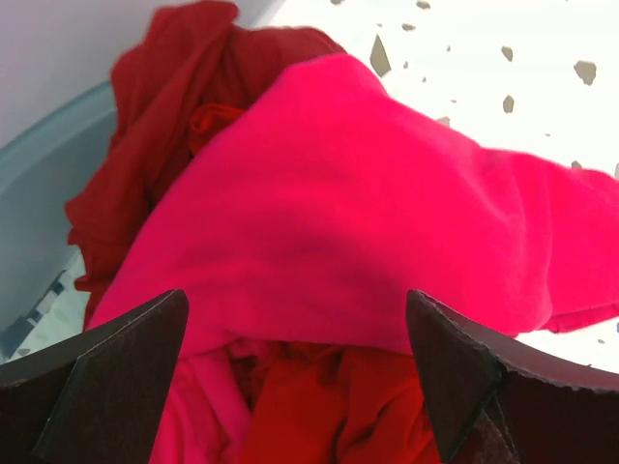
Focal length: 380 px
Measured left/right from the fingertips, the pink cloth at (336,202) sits 1.7 cm to the right.
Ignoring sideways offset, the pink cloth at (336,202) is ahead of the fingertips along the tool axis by 4.0 cm.
